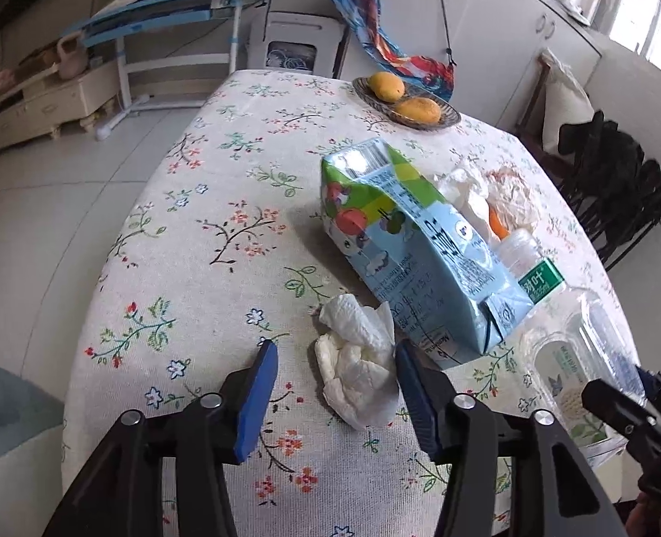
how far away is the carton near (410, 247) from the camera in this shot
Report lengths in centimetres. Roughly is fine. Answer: 12 cm
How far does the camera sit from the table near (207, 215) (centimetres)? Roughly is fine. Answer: 16 cm
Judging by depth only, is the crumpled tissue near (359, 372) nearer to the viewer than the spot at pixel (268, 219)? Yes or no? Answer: yes
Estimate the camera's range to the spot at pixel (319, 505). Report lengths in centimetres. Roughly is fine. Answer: 9 cm
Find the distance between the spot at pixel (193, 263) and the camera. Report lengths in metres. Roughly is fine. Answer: 0.14 m
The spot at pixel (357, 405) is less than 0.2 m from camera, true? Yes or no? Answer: yes
